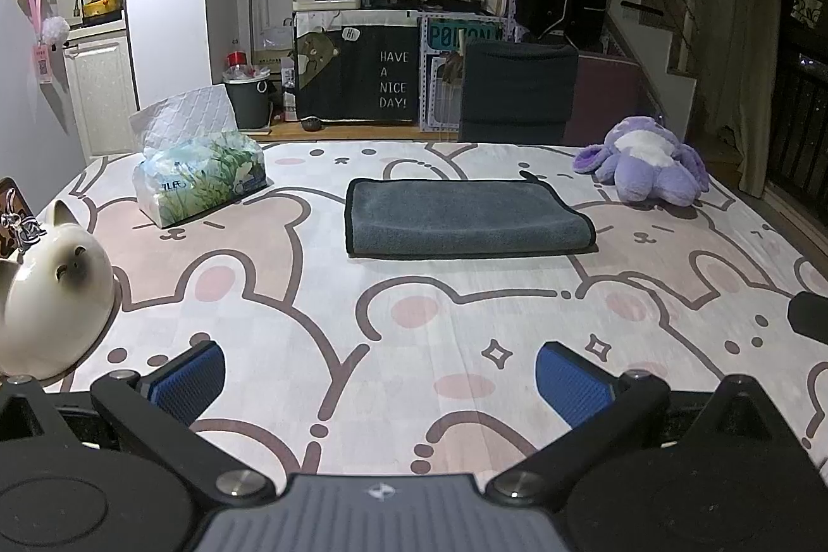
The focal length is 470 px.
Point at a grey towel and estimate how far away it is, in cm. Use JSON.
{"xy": [400, 217], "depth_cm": 58.2}
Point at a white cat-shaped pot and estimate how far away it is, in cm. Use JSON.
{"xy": [42, 303], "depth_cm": 33.2}
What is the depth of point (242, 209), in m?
0.622
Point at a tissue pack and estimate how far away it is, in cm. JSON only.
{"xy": [200, 175], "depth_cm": 57.9}
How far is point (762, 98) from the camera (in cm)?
219.9
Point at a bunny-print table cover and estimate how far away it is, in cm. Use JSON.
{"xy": [362, 366], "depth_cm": 39.2}
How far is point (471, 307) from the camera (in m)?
0.458
